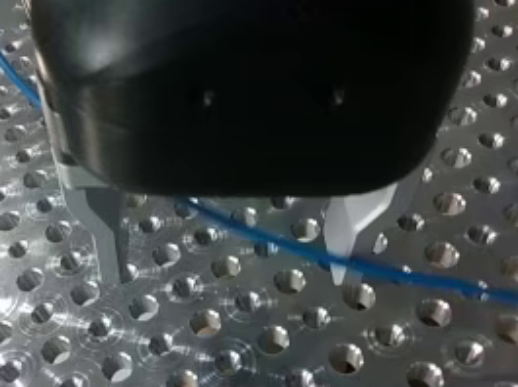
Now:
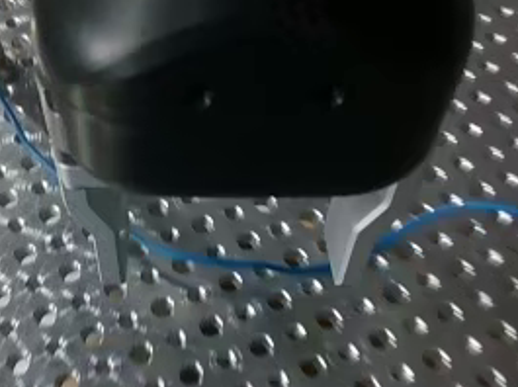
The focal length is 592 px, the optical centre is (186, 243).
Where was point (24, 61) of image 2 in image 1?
hidden
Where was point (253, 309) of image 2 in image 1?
[476, 346]
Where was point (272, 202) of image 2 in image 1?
[459, 203]
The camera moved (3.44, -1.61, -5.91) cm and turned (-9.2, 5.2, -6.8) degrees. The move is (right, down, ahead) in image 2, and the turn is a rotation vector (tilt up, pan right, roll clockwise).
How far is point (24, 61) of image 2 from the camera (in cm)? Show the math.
Match in image 1: hidden, so can't triangulate
Depth by eye ~ 28.2 cm
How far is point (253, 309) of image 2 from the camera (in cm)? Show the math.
Match in image 1: (476, 346)
Lens distortion: small
Without the rotation = (476, 346) rotated by (9.2, -5.2, 6.8) degrees = (400, 277)
Disparity in x = 400 - 253 = 147 px
Pixels from centre = 400 - 186 = 214 px
Depth = (focal length * move right - pixels from centre * move ahead) / disparity = (592 * 3.44 - 214 * (-5.91)) / 147 = (2036.48 - (-1264.74)) / 147 = 3301.22 / 147 = 22.5 cm
